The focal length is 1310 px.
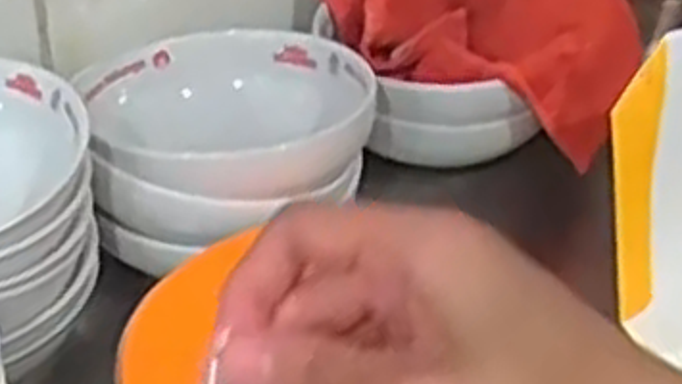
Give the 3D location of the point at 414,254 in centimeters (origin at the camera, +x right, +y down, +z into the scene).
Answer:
(1.8, 1.5, 32.1)

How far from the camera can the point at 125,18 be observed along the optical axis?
0.804m

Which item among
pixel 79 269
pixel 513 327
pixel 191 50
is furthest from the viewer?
pixel 191 50

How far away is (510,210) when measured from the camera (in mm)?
854

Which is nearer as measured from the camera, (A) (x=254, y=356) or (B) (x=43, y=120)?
(A) (x=254, y=356)

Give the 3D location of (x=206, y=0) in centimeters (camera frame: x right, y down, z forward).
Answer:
(-8.6, -12.3, 84.8)

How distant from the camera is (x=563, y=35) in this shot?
2.649ft

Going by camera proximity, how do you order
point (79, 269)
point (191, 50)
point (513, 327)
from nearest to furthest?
1. point (513, 327)
2. point (79, 269)
3. point (191, 50)

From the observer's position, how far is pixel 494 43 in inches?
34.34

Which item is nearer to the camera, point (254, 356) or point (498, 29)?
point (254, 356)

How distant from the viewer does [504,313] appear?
1.022 ft

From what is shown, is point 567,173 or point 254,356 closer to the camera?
point 254,356

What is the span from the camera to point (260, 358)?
336 millimetres

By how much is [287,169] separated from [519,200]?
0.644ft

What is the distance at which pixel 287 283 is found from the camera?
1.134 ft

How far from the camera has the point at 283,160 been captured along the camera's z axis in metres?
0.718

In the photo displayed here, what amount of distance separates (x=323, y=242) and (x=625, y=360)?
83 millimetres

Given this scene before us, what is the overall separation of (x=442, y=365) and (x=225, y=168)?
0.407 m

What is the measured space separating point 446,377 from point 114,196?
42.0cm

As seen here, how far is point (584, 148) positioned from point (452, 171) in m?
0.093

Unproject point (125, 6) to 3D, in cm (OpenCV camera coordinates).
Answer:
(-13.0, -11.3, 80.2)

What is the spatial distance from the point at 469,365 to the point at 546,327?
0.068 feet

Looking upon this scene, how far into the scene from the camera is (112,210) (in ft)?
2.325
